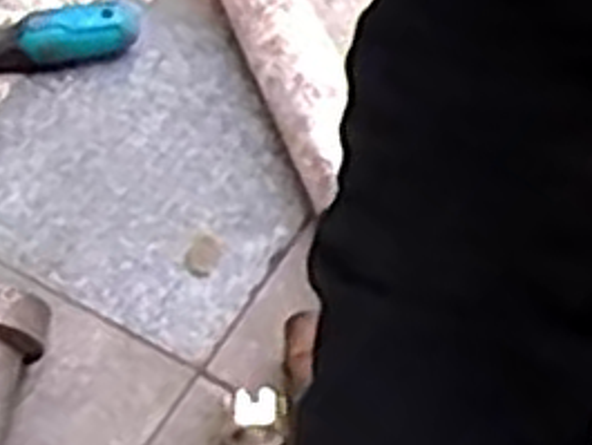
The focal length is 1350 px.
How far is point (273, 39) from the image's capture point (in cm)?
76.6

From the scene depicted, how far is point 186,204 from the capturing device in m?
0.753

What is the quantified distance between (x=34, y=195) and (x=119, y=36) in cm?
11.5

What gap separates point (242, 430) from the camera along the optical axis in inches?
25.94

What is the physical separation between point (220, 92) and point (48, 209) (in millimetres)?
128

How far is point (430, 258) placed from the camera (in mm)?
356

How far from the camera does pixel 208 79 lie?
2.677 feet

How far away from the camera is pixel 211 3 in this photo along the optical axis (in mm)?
847

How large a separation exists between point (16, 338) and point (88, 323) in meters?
0.058

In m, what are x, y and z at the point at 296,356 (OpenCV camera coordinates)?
(0.000, 0.066, 0.670)

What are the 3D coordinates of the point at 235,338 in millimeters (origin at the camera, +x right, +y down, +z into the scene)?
(-32, 60, 704)

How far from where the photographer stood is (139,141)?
783 millimetres

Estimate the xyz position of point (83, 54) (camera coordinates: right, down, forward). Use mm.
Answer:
(-129, -102, 810)

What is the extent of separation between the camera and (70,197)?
76.3 centimetres

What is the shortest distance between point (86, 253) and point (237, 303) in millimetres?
91

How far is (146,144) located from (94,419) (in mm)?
175

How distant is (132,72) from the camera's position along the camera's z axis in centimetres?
81.3
